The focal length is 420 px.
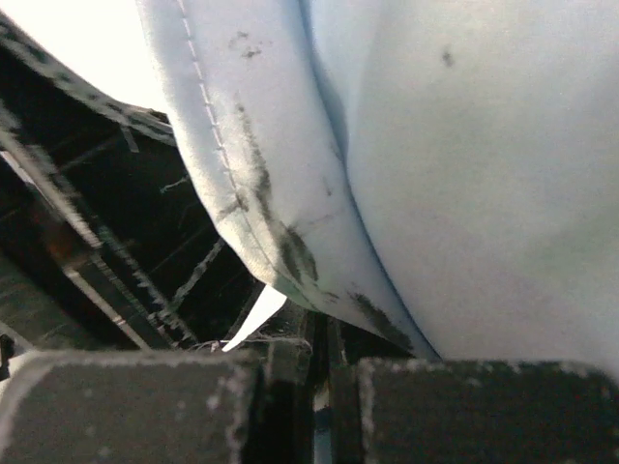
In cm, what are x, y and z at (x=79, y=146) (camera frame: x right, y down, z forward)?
(-4.6, -1.7, 8.4)

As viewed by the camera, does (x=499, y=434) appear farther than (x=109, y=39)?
No

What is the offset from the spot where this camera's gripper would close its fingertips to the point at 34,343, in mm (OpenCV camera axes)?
(-67, 7, -53)

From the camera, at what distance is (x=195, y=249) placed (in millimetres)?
113

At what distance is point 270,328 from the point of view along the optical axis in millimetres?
95

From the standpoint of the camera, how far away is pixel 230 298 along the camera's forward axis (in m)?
0.123

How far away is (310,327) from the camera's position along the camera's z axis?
0.095 meters

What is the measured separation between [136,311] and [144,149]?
0.038 m

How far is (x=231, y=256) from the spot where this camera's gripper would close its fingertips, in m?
0.039

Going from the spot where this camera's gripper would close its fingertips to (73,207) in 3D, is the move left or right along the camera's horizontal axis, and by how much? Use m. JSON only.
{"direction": "left", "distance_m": 0.052}

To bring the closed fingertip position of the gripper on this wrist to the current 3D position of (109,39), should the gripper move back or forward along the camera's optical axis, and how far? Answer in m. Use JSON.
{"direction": "forward", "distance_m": 0.134}

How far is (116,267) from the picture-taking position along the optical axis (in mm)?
95

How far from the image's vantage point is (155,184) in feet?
0.331

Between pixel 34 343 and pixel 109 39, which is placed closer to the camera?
pixel 34 343

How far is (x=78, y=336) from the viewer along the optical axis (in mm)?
102

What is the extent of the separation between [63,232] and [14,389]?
2.53 inches

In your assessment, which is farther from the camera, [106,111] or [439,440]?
[106,111]

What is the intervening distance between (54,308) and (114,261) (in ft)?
0.062

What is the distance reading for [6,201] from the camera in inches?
3.51

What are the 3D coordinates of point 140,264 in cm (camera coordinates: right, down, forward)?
(-4.0, 0.8, 10.0)

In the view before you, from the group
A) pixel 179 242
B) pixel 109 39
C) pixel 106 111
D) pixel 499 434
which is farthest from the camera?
pixel 109 39

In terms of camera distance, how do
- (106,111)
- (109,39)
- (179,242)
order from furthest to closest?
(109,39)
(179,242)
(106,111)

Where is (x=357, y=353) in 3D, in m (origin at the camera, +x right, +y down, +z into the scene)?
(0.009, 0.023, 0.080)

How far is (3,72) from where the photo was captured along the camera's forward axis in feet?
0.234

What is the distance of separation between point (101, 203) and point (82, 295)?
0.025 metres
